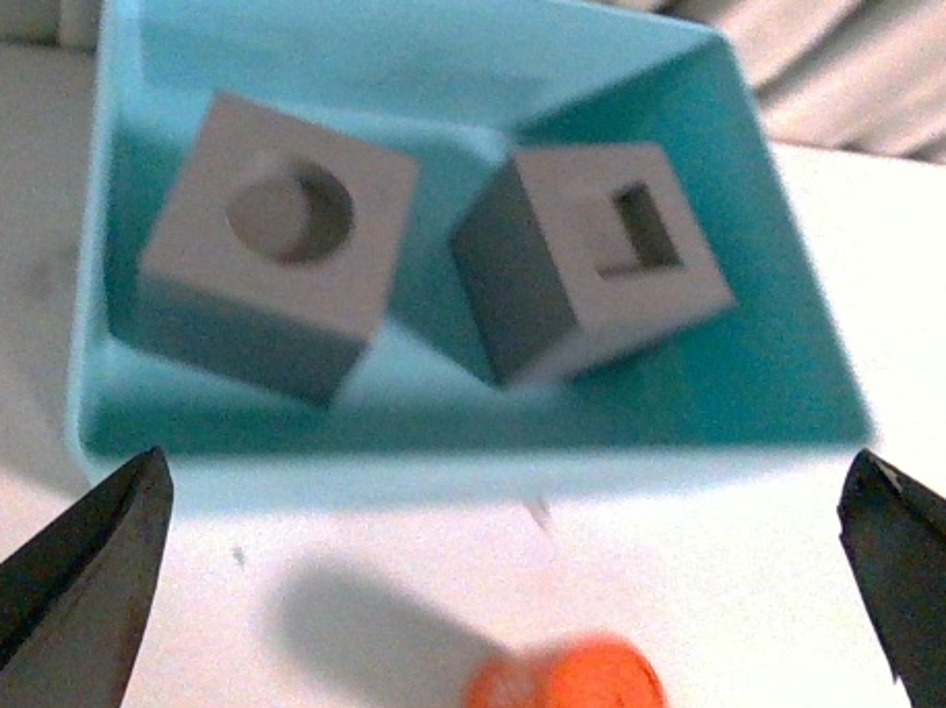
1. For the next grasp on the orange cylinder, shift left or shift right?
right
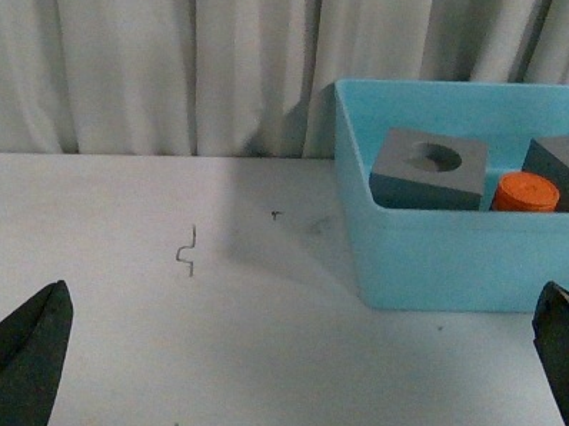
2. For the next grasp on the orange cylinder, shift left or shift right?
right
